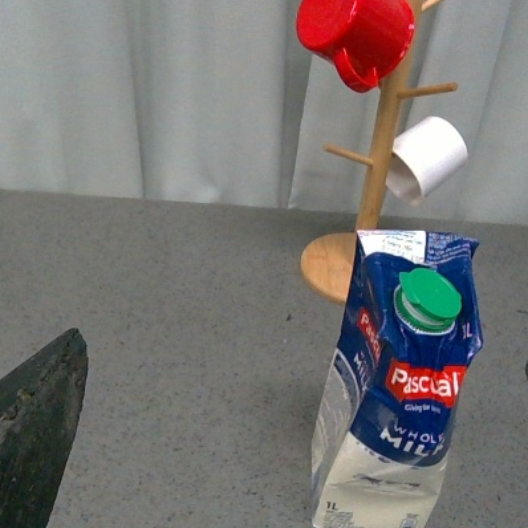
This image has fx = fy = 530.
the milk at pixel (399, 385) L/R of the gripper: Right
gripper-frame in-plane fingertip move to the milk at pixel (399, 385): 59 mm right, then 114 mm down
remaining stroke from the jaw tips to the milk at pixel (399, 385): 108 mm
